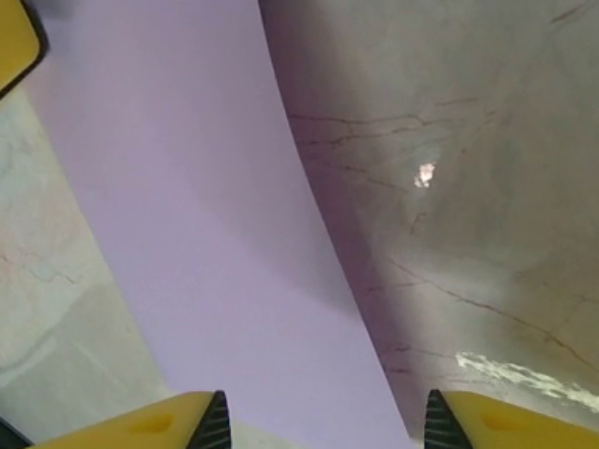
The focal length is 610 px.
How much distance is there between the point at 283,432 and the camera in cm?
15.8

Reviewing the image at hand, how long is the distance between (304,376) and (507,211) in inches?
2.79

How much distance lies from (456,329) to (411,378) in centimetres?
1.8

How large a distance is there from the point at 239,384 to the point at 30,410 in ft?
0.73

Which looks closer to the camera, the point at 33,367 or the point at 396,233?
the point at 396,233

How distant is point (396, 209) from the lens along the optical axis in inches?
3.79

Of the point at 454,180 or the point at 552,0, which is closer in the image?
the point at 552,0

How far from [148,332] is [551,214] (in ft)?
0.44

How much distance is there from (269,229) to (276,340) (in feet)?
0.10

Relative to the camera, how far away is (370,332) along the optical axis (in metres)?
0.12

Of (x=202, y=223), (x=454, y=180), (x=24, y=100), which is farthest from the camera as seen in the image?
(x=24, y=100)

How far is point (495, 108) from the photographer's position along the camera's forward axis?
0.252 feet

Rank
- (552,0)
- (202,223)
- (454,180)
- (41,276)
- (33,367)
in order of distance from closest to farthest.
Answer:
(552,0)
(454,180)
(202,223)
(41,276)
(33,367)

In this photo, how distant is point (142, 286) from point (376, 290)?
83 mm

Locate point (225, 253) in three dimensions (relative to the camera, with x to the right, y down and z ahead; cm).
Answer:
(-1.6, 0.6, 13.5)

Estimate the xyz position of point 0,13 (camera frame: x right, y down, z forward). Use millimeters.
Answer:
(-57, -40, 116)

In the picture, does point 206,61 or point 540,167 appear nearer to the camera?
point 540,167

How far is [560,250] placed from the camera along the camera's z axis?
0.08m

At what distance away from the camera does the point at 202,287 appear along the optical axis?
5.87 inches

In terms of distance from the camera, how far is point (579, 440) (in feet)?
0.24

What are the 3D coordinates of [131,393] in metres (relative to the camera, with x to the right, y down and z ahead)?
(-0.058, 0.058, 0.216)

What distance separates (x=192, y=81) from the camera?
0.372 ft

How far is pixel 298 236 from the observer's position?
0.379 feet
